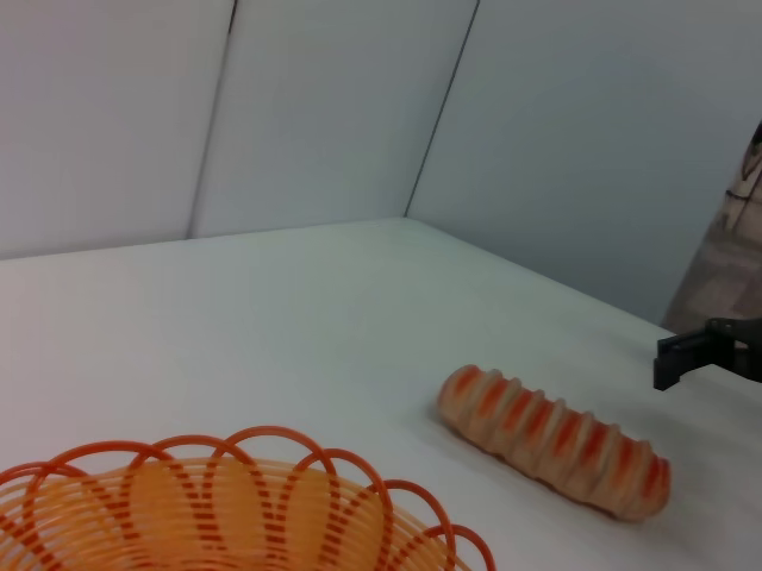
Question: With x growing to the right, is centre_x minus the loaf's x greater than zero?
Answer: no

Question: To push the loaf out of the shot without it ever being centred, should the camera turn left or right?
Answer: left

